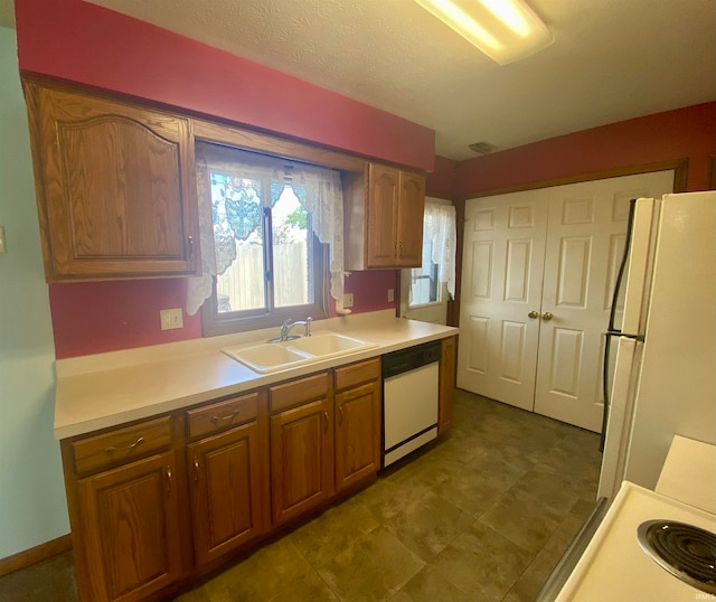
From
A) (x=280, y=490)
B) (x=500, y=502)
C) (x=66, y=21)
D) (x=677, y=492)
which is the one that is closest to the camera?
(x=677, y=492)

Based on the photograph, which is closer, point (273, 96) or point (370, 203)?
point (273, 96)

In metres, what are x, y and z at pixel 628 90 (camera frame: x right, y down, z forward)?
(1.61, -1.26, 2.06)

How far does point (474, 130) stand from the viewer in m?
2.69

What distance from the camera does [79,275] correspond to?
138 cm

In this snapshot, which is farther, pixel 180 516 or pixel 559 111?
pixel 559 111

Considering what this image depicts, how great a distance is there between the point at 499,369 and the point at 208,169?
117 inches

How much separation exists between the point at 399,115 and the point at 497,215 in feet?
4.62

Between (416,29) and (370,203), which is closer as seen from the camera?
(416,29)

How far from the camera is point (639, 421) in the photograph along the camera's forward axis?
122 cm

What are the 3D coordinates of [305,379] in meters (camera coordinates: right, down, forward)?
(-0.26, 0.40, 1.75)

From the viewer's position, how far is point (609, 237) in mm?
2633

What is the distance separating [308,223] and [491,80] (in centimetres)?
138

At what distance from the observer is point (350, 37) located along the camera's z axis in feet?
5.11

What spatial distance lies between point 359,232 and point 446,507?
1.78 m

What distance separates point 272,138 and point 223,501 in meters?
1.78

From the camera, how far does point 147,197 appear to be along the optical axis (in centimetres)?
149

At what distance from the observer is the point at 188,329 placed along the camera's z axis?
6.29 ft

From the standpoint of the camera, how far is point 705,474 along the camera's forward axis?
3.22 feet

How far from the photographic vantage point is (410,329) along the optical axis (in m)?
2.61

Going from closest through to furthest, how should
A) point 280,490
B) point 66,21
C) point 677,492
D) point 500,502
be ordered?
1. point 677,492
2. point 66,21
3. point 280,490
4. point 500,502

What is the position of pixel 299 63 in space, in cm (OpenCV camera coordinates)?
(-30, -120, 175)

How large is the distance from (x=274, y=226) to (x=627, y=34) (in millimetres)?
2000
